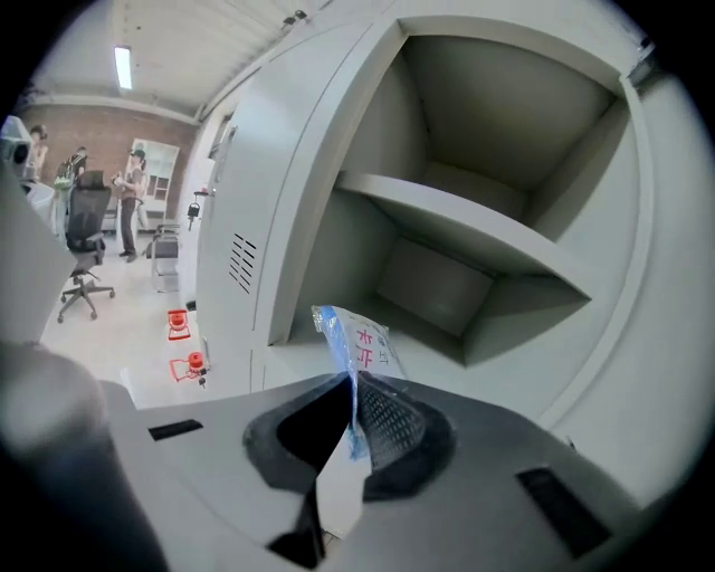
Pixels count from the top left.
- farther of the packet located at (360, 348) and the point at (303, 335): The point at (303, 335).
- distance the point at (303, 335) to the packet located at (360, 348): 126 mm.
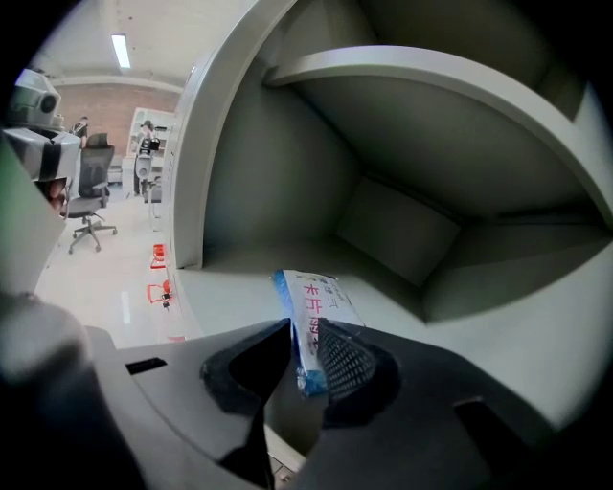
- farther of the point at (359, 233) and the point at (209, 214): The point at (359, 233).
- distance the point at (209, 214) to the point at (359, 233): 374 mm.
